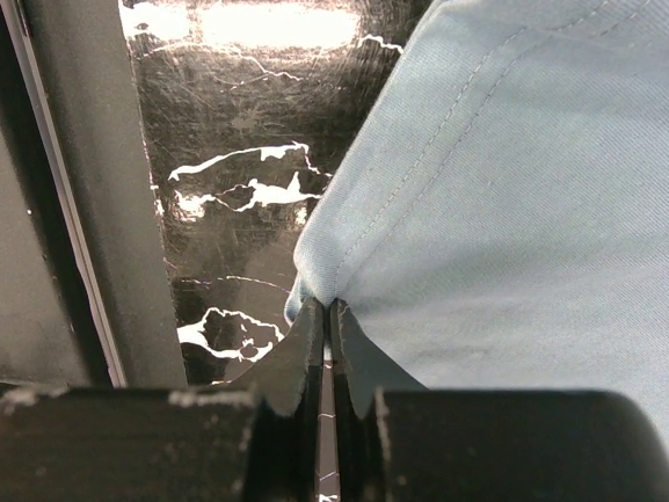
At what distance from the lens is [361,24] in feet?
0.360

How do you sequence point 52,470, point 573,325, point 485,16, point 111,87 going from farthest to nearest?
point 573,325 > point 111,87 > point 485,16 > point 52,470

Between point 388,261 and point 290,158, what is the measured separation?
42mm

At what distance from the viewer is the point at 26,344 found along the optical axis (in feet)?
0.588

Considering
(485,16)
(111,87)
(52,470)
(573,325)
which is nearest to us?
(52,470)

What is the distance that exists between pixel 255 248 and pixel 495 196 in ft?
0.244

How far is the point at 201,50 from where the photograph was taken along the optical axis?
0.117 metres

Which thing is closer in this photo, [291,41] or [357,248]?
[291,41]

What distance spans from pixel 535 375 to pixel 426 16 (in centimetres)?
12.3

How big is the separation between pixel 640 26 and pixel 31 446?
5.07 inches

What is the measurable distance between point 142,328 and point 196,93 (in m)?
0.093

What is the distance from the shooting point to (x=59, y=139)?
134 millimetres

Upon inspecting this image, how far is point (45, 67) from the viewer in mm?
124

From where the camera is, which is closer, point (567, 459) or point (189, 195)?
point (567, 459)

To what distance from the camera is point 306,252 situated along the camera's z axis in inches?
5.42

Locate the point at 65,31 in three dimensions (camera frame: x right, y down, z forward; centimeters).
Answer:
(-7.1, -5.8, 11.8)

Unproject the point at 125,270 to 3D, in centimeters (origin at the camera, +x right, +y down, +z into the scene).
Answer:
(-7.3, 0.7, 15.7)

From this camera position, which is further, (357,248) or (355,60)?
(357,248)

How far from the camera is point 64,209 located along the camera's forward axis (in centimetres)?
14.7

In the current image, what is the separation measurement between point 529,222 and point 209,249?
0.099 m

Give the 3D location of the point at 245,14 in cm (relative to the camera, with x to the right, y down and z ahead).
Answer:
(-2.2, -5.9, 11.1)

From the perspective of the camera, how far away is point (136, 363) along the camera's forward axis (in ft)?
0.591

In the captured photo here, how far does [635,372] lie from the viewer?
15.5 centimetres
